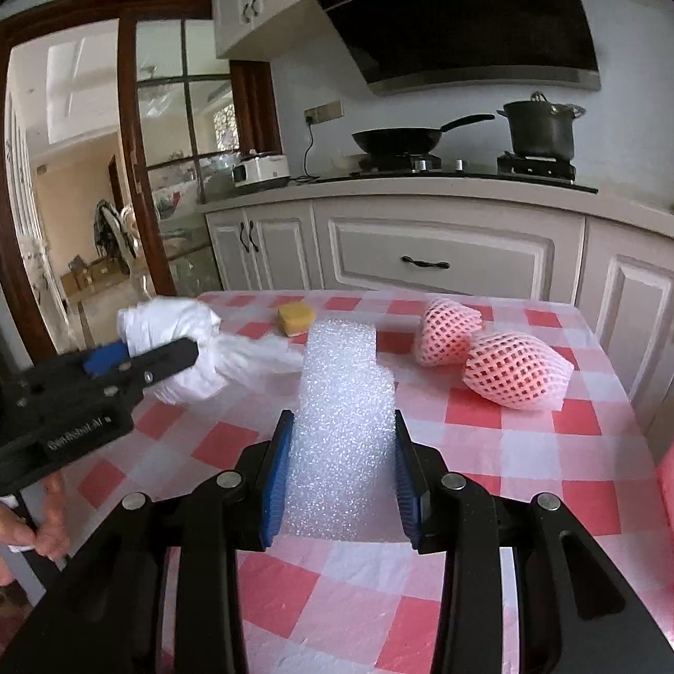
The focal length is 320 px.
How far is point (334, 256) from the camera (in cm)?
94.9
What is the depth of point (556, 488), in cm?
20.0
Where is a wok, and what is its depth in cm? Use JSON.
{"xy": [379, 141], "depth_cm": 84.7}
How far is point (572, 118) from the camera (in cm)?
50.3
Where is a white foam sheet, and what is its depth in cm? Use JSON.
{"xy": [341, 459], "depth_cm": 9.8}
